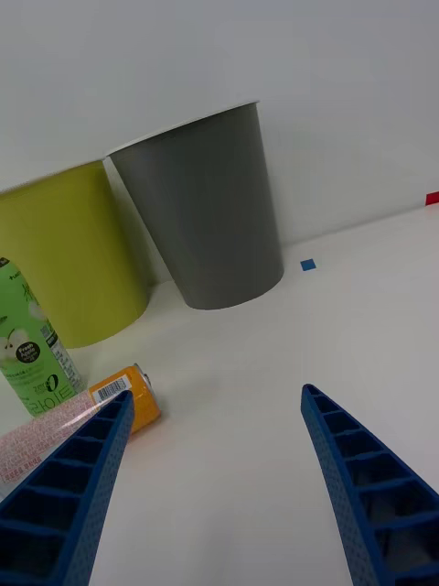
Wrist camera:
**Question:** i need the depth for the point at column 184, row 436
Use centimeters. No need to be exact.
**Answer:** 30 cm.

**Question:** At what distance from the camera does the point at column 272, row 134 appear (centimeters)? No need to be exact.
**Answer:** 55 cm.

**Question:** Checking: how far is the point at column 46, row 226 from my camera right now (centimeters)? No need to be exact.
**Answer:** 43 cm.

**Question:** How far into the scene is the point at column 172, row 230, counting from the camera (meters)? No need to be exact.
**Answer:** 0.44 m.

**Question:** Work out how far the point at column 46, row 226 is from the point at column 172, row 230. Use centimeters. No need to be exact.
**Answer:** 15 cm.

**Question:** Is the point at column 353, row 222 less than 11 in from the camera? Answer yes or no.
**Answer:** No.

